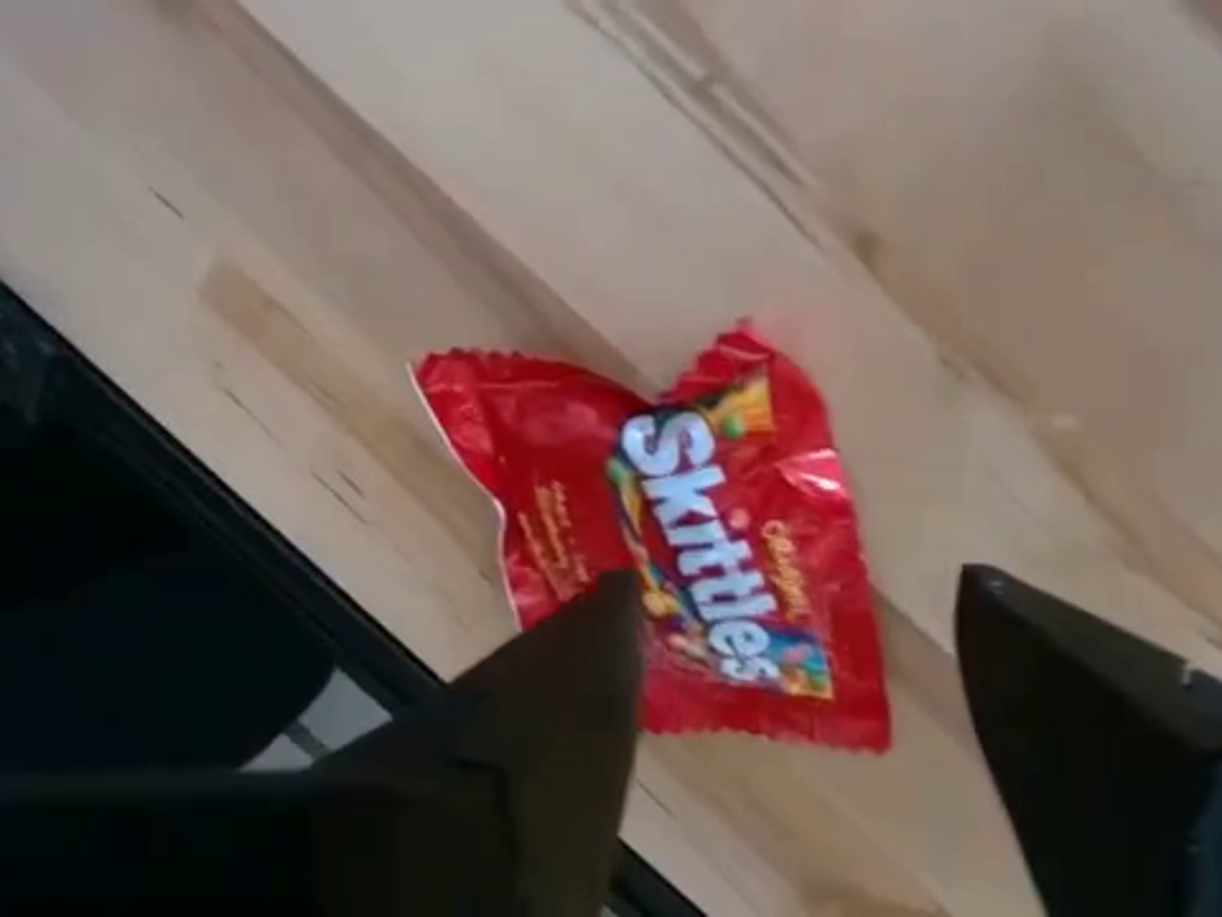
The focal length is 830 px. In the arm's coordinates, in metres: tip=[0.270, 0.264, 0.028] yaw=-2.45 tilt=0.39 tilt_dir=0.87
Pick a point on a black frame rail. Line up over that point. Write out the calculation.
Black frame rail: at (230, 533)
Going straight down, the gripper lands at: (869, 499)
Offset right in the picture ≈ -0.146 m
Offset up in the picture ≈ -0.032 m
Picture right, in the arm's axes = (cos(yaw), sin(yaw)) = (cos(-2.45), sin(-2.45)) = (-0.770, -0.638)
Picture up, in the arm's axes = (-sin(yaw), cos(yaw)) = (0.638, -0.770)
Move = offset right * picture right + offset up * picture up = -0.146 * (-0.770, -0.638) + (-0.032) * (0.638, -0.770) = (0.092, 0.118) m
Target = tip + move = (0.270, 0.264) + (0.092, 0.118) = (0.362, 0.382) m
Length of the move = sqrt(0.092^2 + 0.118^2) = 0.150 m
Lined up to begin with (within 0.02 m)? 0.150 >= 0.02, so no
